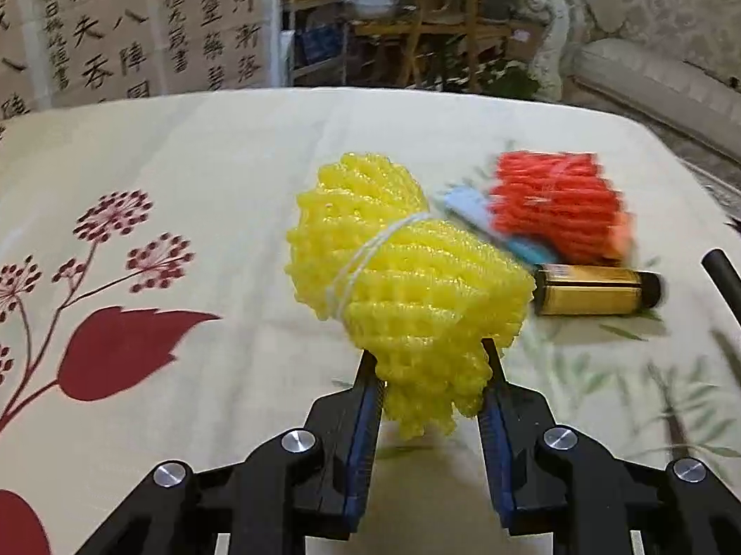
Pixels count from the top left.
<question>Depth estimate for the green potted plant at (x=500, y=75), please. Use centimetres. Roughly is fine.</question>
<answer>The camera is 155 cm from the green potted plant at (x=500, y=75).</answer>
